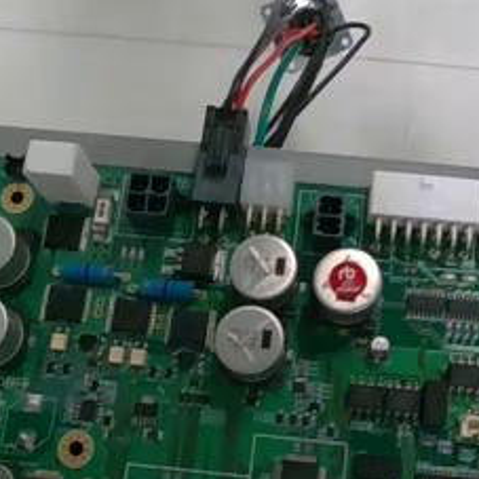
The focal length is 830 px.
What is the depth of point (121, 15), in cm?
42.5
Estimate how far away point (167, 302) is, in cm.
23.6
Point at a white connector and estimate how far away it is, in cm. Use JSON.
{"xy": [58, 174], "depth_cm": 22.3}
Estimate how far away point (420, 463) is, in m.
0.221
